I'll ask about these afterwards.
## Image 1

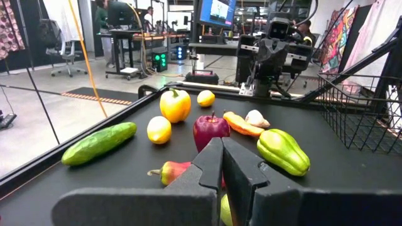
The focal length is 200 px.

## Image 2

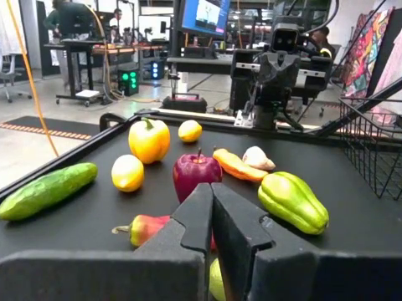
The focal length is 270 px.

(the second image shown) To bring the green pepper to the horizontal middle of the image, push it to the left.
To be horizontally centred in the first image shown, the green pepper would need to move left.
